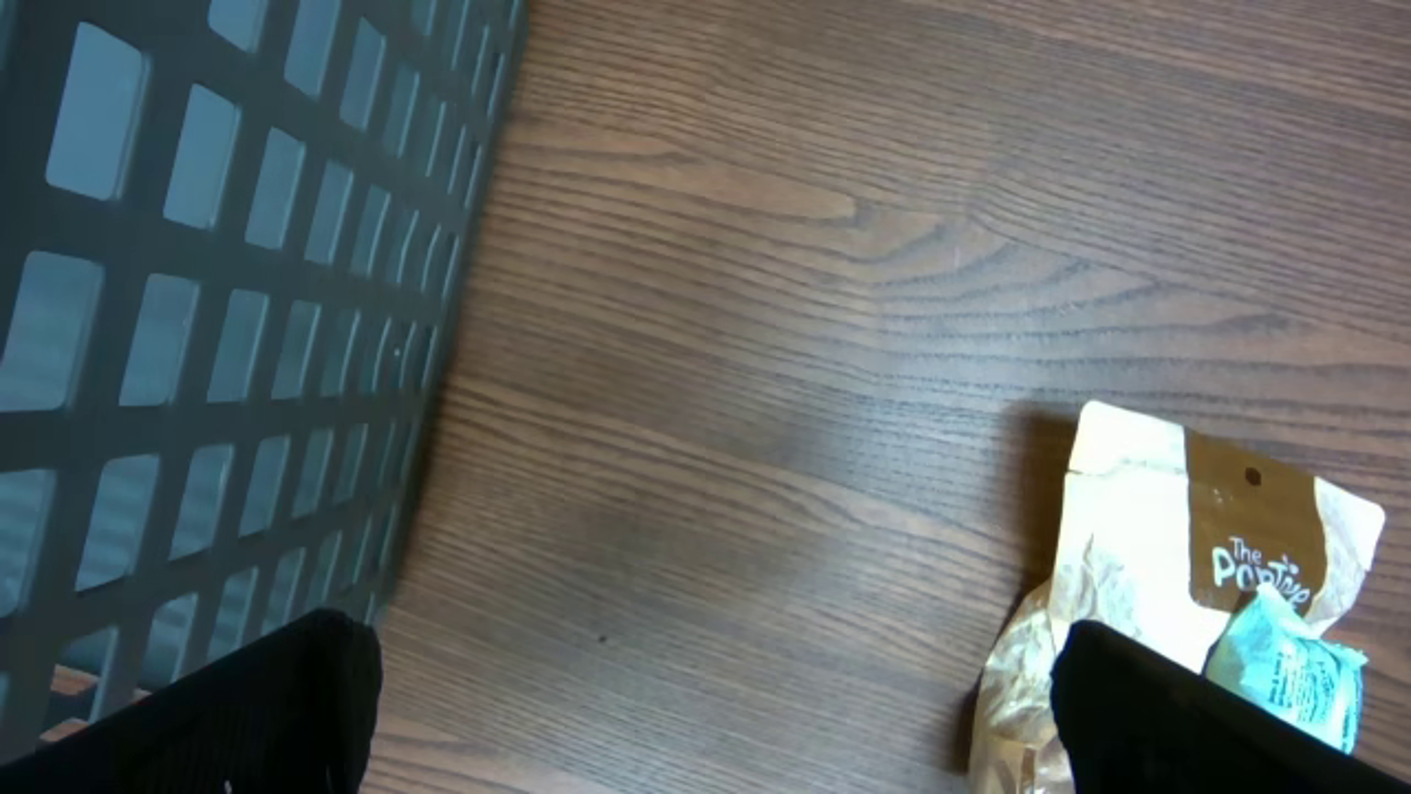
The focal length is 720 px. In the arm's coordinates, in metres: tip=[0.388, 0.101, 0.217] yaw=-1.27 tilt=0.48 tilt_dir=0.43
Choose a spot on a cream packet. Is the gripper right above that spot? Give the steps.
Cream packet: at (1198, 519)
Spot straight below the gripper: (739, 483)
Offset right in the image ≈ 0.166 m
Offset up in the image ≈ -0.005 m
Image right, in the arm's axes = (cos(yaw), sin(yaw)) = (cos(-1.27), sin(-1.27)) = (0.296, -0.955)
Image up, in the arm's axes = (-sin(yaw), cos(yaw)) = (0.955, 0.296)
Move = offset right × image right + offset up × image up = 0.166 × (0.296, -0.955) + (-0.005) × (0.955, 0.296) = (0.044, -0.160) m
New position = tip + move = (0.388, 0.101) + (0.044, -0.160) = (0.432, -0.059) m
Distance to move = √(0.044² + (-0.160)²) = 0.166 m
Lined up (within 0.02 m)? 0.166 ≥ 0.02, so no
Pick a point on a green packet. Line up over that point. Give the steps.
Green packet: at (1295, 673)
Spot straight below the gripper: (739, 483)
Offset right in the image ≈ 0.186 m
Offset up in the image ≈ -0.054 m
Image right, in the arm's axes = (cos(yaw), sin(yaw)) = (cos(-1.27), sin(-1.27)) = (0.296, -0.955)
Image up, in the arm's axes = (-sin(yaw), cos(yaw)) = (0.955, 0.296)
Move = offset right × image right + offset up × image up = 0.186 × (0.296, -0.955) + (-0.054) × (0.955, 0.296) = (0.003, -0.194) m
New position = tip + move = (0.388, 0.101) + (0.003, -0.194) = (0.391, -0.093) m
Distance to move = √(0.003² + (-0.194)²) = 0.194 m
Already lined up (within 0.02 m)? 0.194 ≥ 0.02, so no
